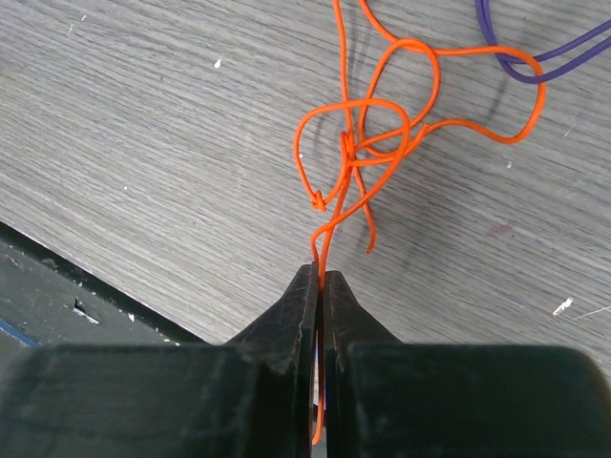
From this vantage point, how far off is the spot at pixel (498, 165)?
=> 13.6cm.
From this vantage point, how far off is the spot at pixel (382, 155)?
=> 14.9cm.
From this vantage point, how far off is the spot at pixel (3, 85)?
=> 21.5cm.
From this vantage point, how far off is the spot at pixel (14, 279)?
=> 25.4cm.
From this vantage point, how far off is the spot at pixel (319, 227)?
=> 16.8cm.
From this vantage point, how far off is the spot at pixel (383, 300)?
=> 16.6cm.
